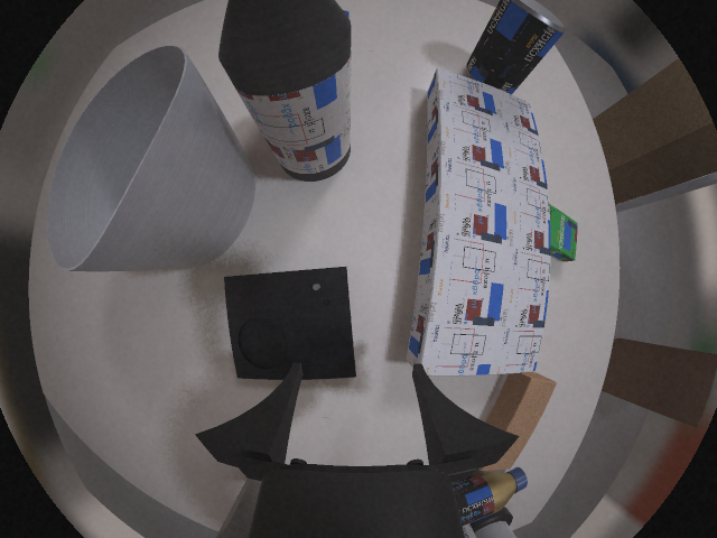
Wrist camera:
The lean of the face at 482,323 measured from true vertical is 90°.
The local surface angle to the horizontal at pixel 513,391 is 90°.
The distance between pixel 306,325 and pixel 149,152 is 14.0 centimeters.
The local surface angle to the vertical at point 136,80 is 2°.
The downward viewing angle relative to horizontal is 87°.
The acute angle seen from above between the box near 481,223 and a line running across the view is 83°.
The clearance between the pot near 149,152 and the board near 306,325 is 1.9 centimeters.
